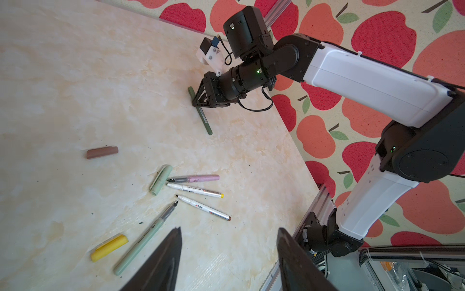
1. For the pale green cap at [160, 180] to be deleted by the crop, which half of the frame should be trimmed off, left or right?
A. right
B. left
B.
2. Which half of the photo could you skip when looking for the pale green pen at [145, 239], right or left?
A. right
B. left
A.
